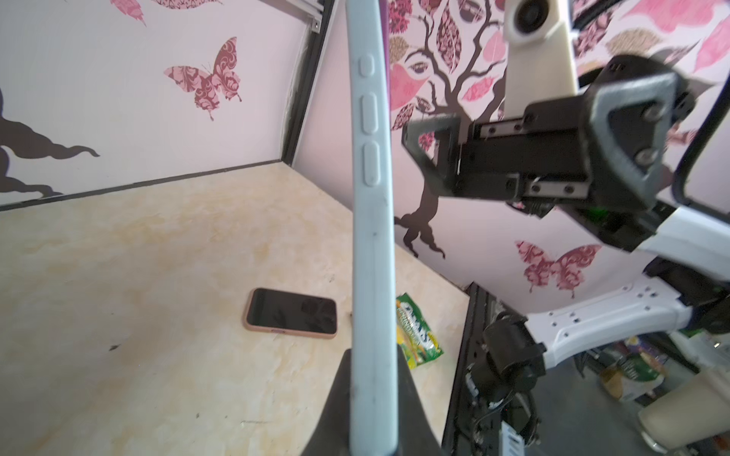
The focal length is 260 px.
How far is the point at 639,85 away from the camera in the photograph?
11.6 centimetres

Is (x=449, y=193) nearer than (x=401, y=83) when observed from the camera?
Yes

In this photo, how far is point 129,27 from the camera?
436 millimetres

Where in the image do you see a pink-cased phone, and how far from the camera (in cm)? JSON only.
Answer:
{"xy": [292, 314], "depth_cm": 42.8}

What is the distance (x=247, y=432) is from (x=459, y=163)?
1.199ft

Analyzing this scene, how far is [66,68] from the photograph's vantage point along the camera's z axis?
0.40 meters

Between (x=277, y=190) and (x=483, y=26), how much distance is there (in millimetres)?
633

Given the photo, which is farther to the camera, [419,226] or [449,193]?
[419,226]

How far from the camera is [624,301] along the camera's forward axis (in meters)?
0.37

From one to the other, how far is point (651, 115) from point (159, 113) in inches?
28.86

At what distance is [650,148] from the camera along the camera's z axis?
0.428 ft

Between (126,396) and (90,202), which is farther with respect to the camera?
(90,202)

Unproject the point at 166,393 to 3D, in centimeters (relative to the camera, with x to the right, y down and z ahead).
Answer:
(-23.6, 19.2, 29.7)

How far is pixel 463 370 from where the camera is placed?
489mm

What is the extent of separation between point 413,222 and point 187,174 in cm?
62.6

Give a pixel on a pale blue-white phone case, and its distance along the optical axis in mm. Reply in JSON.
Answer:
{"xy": [373, 237], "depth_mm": 63}

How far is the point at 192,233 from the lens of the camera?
0.48 m

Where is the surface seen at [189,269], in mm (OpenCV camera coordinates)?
(-301, 82, 428)

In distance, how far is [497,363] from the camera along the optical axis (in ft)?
1.32
